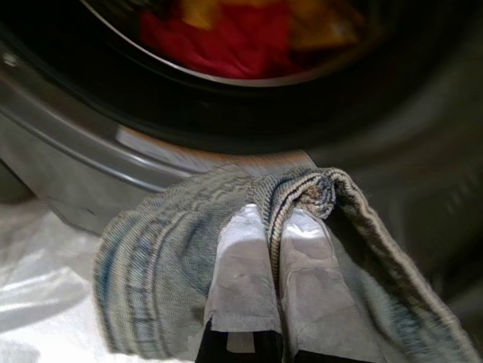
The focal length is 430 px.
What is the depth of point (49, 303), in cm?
77.6
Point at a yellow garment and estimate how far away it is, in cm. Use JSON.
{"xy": [327, 19], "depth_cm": 56.7}
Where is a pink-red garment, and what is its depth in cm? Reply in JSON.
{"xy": [240, 49], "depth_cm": 51.3}
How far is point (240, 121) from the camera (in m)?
0.479
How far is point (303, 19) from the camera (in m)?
0.540
